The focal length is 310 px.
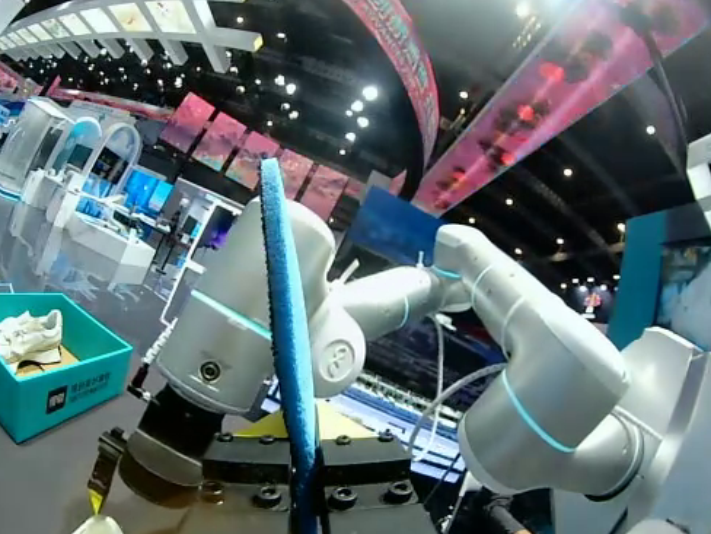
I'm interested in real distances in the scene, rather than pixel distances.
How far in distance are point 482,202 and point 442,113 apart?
2.080 m

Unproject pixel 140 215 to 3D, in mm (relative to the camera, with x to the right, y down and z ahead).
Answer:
(-3942, -1063, 4689)

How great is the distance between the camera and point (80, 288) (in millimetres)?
2787

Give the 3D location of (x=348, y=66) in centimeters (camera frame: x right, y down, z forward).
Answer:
(-1.0, -322.8, 421.5)

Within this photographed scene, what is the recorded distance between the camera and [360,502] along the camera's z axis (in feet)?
0.202

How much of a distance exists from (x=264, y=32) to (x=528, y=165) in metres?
4.831

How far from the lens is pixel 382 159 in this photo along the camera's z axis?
6.113m

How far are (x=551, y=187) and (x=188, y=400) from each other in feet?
18.731

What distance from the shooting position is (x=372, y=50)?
3.762 meters

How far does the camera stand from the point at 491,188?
5316 mm

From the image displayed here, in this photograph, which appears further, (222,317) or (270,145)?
(270,145)

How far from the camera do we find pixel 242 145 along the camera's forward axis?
20.143ft

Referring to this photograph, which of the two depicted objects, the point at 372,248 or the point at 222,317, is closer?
the point at 222,317

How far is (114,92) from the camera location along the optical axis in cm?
544.6

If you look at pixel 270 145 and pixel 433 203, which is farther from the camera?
pixel 270 145

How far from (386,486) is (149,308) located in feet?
15.431

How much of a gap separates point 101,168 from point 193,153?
7.421ft

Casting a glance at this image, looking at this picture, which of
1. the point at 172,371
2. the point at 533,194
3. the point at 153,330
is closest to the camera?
the point at 172,371

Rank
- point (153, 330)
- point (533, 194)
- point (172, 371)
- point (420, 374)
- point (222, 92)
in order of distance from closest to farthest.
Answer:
point (172, 371) < point (420, 374) < point (153, 330) < point (533, 194) < point (222, 92)

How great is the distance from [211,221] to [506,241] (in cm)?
639.3

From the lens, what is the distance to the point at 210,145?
5985 mm

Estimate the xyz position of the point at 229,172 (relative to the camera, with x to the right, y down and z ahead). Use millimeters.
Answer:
(-2653, -2080, 6058)

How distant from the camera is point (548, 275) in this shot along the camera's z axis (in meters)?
6.091
